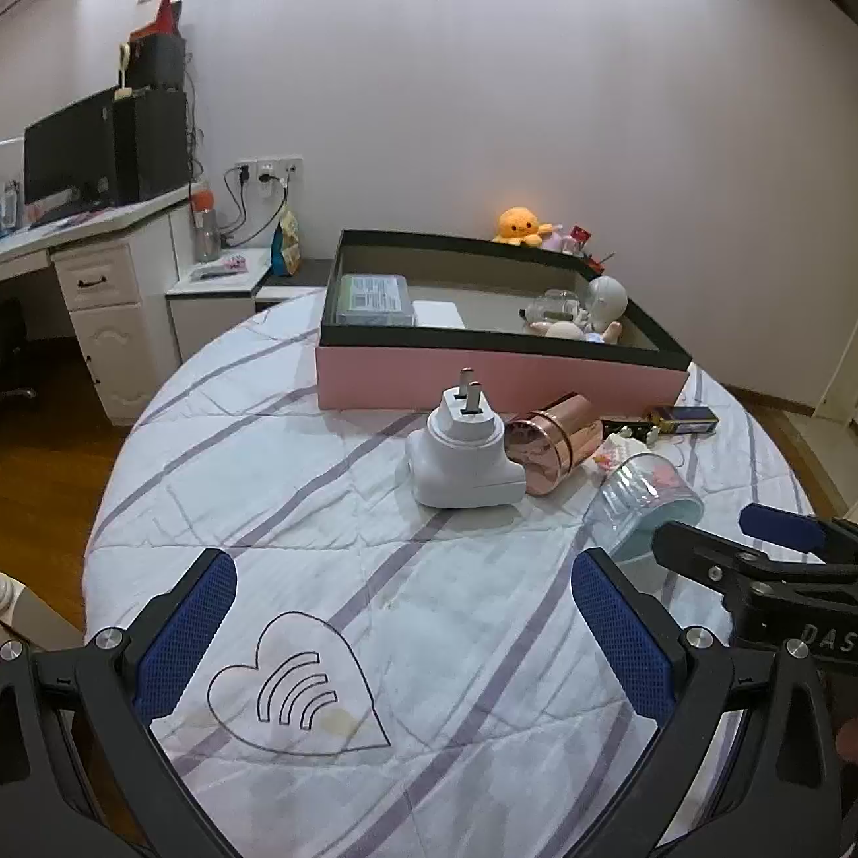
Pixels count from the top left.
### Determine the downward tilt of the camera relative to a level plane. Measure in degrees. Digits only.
40

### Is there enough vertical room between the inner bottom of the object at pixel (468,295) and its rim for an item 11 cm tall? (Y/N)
N.

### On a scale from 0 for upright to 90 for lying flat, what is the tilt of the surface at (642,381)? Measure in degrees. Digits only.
2

